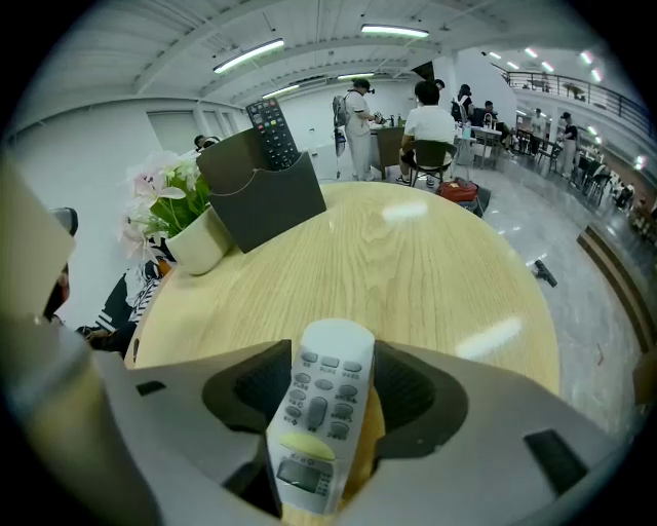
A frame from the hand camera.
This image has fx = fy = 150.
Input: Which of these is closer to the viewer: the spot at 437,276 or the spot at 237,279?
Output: the spot at 437,276
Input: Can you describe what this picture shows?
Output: A gripper holds a white remote over a round wooden table with a flower pot and a dark holder containing a black remote, while people sit and stand in the large room behind.
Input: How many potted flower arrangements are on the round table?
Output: One
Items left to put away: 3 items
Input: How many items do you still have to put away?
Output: 3 items
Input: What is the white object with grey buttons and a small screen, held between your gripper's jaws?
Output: It is a white remote control, like one for an air conditioner.
